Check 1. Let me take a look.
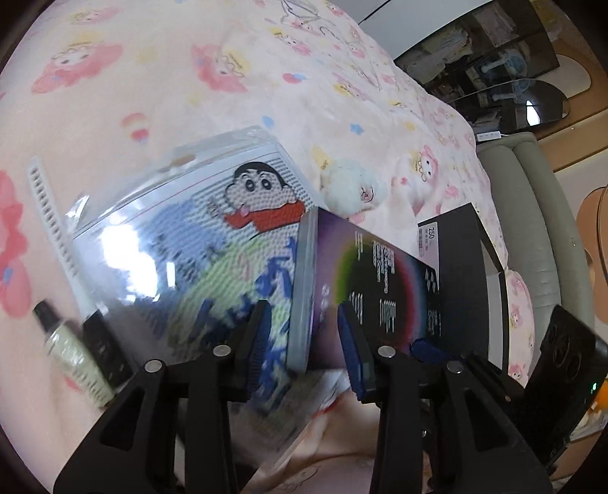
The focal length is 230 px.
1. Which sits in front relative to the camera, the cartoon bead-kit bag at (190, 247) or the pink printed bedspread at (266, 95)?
cartoon bead-kit bag
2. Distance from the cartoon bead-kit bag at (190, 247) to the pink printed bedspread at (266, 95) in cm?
20.3
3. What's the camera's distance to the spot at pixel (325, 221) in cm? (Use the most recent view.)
16.8
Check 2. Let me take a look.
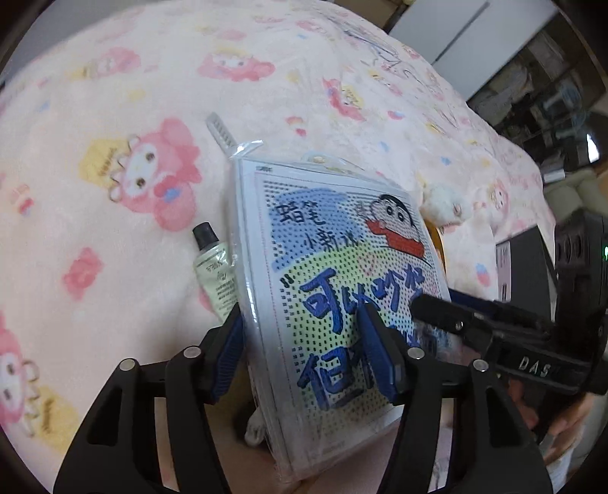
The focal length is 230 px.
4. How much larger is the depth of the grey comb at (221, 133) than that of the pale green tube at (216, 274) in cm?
2.9
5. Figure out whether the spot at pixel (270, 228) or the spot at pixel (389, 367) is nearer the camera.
spot at pixel (389, 367)
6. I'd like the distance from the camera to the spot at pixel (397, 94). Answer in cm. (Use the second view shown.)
37.5
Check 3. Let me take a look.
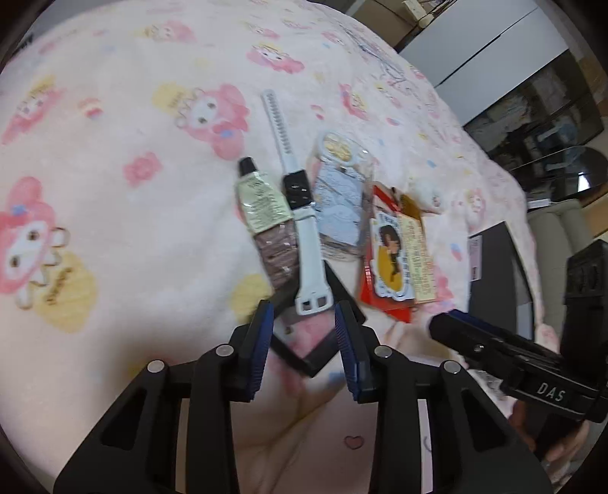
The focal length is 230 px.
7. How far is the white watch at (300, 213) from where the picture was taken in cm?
18.8
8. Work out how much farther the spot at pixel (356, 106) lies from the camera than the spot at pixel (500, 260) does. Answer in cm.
7.7
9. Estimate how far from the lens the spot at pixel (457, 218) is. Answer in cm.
34.2
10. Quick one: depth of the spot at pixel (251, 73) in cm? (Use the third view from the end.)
22.7
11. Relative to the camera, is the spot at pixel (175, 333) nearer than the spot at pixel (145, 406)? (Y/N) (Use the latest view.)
N
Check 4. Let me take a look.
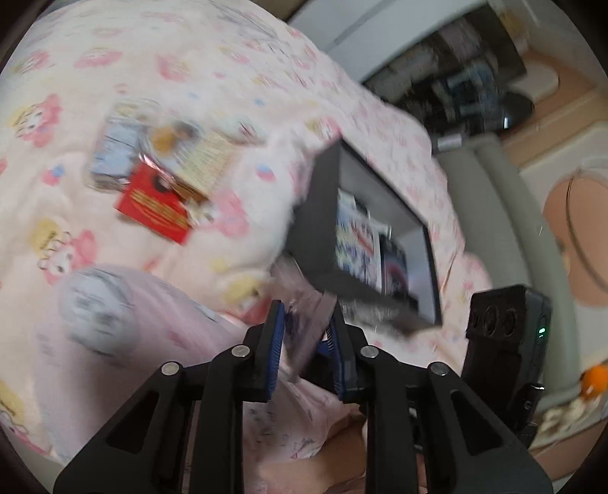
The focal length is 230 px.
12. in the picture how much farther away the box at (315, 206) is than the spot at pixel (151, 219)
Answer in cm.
8.5
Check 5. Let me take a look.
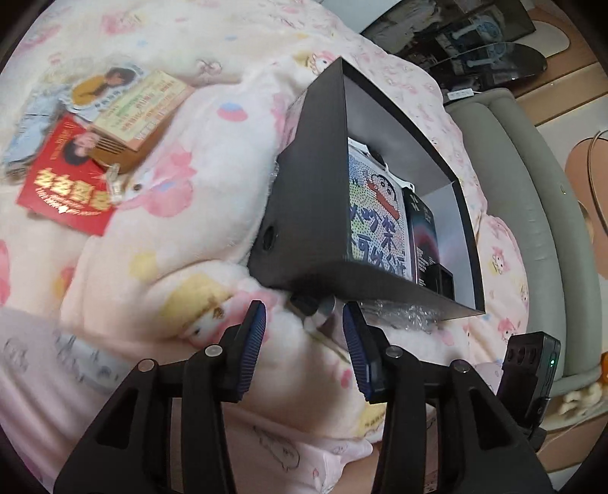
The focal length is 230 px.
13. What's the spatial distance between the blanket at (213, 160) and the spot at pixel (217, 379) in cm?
14.4
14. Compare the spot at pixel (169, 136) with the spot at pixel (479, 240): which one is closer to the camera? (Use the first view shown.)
spot at pixel (169, 136)
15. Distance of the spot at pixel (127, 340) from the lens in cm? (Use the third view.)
9.6
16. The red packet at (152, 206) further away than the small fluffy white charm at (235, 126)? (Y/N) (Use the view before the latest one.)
N
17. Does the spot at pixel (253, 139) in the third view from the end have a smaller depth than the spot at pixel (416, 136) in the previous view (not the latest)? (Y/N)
Y
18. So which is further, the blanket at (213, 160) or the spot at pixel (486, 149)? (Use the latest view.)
spot at pixel (486, 149)
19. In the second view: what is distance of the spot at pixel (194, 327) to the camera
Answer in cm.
12.0
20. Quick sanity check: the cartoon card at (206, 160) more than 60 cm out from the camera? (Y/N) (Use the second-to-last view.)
N
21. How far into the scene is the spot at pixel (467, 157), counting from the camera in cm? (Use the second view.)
32.0
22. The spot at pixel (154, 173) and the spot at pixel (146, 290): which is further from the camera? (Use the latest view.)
spot at pixel (154, 173)
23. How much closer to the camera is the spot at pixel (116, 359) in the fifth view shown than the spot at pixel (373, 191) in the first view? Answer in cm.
17.4
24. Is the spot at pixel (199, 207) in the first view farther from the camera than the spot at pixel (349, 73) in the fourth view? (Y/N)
N
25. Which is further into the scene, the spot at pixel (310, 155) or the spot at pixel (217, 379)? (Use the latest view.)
spot at pixel (310, 155)
